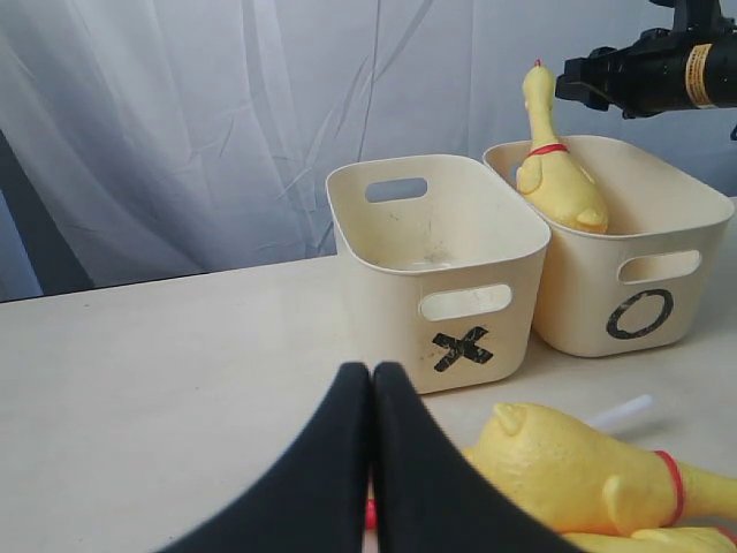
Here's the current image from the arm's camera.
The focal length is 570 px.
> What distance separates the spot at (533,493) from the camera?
about 33 centimetres
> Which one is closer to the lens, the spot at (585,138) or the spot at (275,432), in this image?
the spot at (275,432)
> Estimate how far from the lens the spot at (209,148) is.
about 82 centimetres
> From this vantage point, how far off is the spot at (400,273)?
about 44 centimetres
